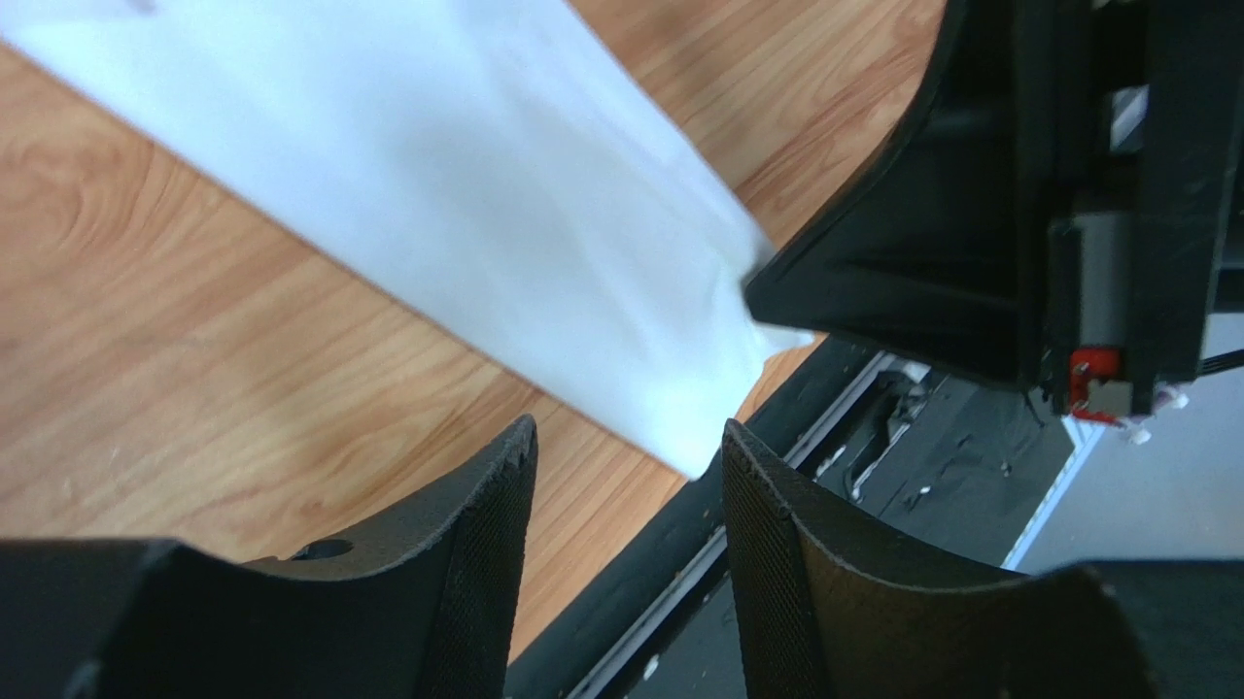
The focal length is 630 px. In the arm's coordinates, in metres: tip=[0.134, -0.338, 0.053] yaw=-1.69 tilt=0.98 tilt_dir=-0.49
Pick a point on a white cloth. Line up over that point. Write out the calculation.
White cloth: at (433, 129)
Where the gripper would land: (555, 419)
Error right in the picture ≈ -0.038 m
Error up in the picture ≈ 0.079 m
Picture right, in the arm's axes = (cos(yaw), sin(yaw)) = (cos(-1.69), sin(-1.69)) = (-0.119, -0.993)
Picture up, in the arm's axes = (-sin(yaw), cos(yaw)) = (0.993, -0.119)
Move = error right × picture right + error up × picture up = -0.038 × (-0.119, -0.993) + 0.079 × (0.993, -0.119) = (0.083, 0.028) m
New position = tip + move = (0.134, -0.338) + (0.083, 0.028) = (0.217, -0.310) m
Length of the move = √(0.083² + 0.028²) = 0.088 m
Lined up before the move (within 0.02 m)? 0.088 ≥ 0.02, so no
